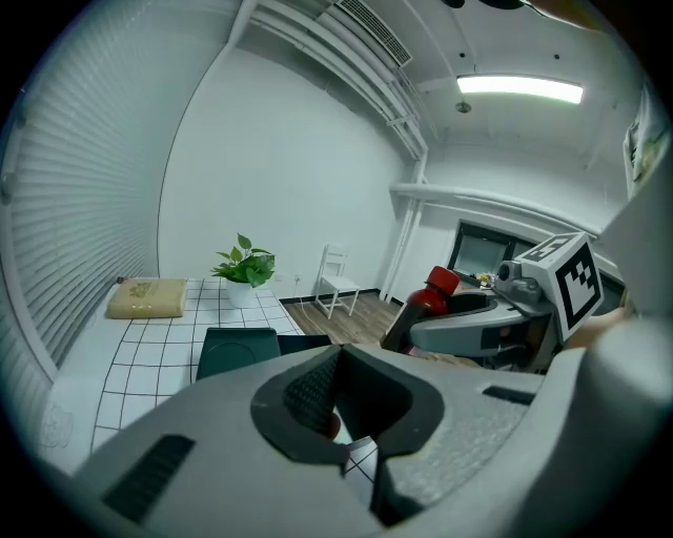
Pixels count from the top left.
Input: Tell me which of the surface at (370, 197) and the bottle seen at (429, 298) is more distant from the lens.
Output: surface at (370, 197)
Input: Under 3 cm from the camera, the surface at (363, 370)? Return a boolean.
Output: False
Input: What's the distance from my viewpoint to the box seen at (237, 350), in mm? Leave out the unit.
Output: 238
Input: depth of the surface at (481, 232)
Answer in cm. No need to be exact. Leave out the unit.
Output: 209
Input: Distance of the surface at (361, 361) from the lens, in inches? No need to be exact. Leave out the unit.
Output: 3
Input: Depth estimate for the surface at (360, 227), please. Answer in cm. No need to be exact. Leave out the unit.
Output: 235
